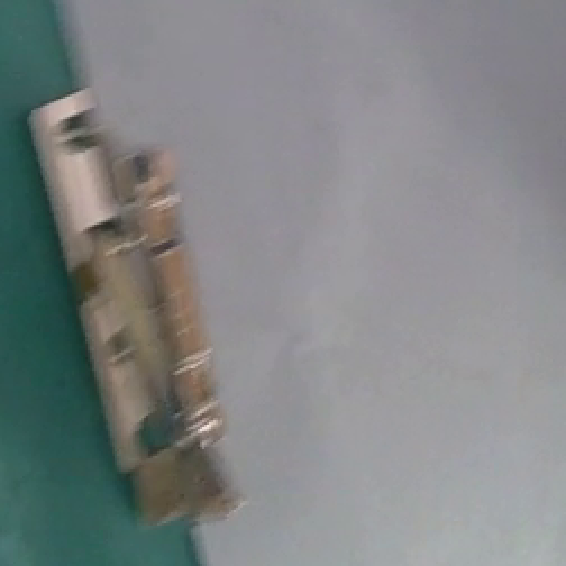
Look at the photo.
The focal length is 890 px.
Measured across, the metal clip comes to 3 cm.
Judging from the image, the metal clip is about 10 cm long.
